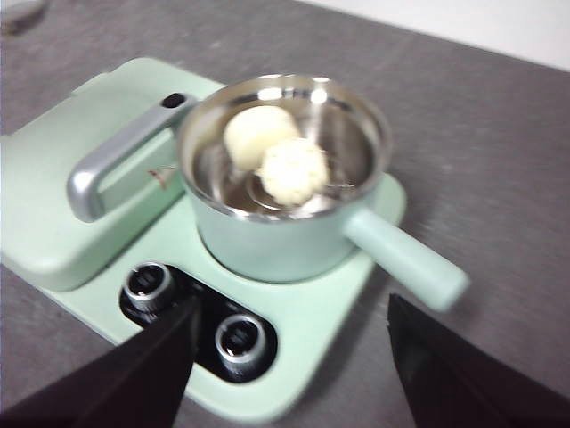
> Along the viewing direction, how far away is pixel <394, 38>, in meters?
0.660
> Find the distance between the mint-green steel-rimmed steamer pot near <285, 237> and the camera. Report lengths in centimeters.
26.8
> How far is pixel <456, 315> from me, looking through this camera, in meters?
0.360
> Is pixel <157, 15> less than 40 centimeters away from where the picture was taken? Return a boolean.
False
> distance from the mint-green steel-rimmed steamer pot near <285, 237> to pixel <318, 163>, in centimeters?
7.3
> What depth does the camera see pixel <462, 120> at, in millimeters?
528
